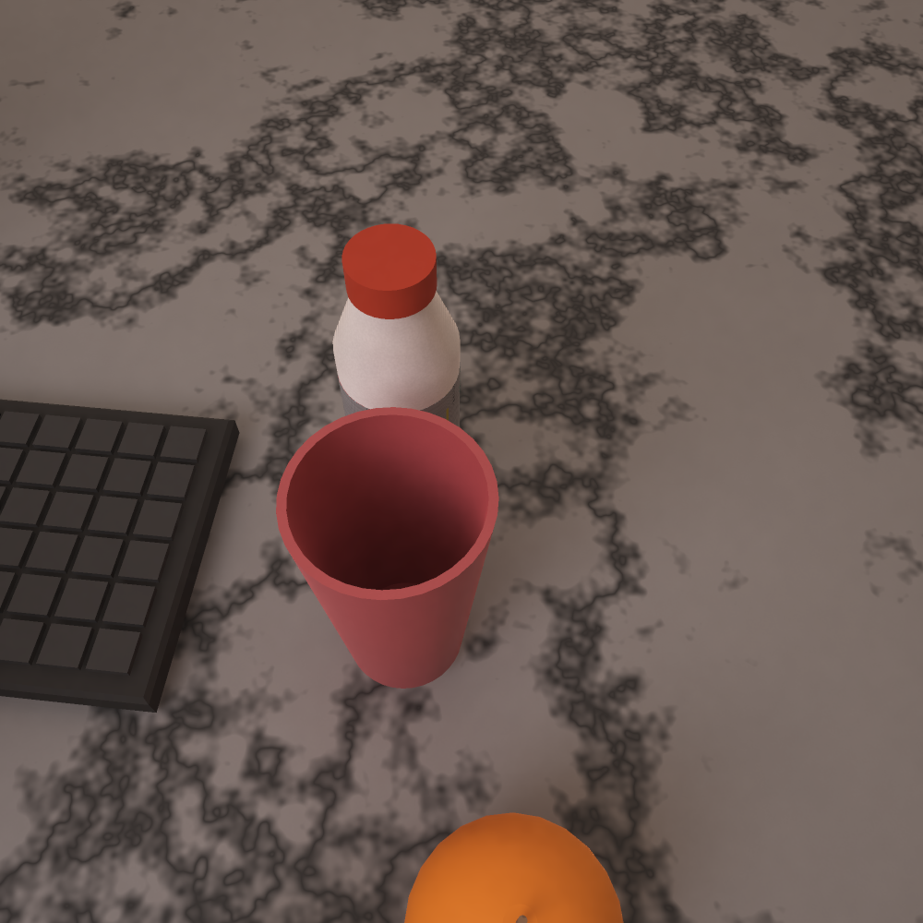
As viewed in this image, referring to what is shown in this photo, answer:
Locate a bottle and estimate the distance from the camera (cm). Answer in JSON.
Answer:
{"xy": [396, 327], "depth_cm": 27.7}

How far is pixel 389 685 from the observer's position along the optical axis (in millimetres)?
328

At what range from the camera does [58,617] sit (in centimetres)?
32.8

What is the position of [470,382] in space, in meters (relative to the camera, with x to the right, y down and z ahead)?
(0.004, -0.038, 0.412)

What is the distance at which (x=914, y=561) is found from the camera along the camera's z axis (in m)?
0.362

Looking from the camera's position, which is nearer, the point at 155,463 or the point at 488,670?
the point at 488,670

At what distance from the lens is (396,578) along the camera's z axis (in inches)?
13.65

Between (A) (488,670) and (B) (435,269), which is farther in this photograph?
(A) (488,670)

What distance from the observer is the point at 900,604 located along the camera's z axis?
0.351 metres

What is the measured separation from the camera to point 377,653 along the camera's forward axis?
28.6 cm

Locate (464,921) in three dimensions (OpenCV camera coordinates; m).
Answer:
(0.001, 0.128, 0.235)

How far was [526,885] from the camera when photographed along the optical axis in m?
0.239

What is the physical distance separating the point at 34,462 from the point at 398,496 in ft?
0.569

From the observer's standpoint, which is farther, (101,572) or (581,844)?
(101,572)

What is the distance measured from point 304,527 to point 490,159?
12.35 inches

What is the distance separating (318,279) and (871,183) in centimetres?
32.3

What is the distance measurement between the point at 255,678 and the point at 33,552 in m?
0.104

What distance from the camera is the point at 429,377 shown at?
293 millimetres
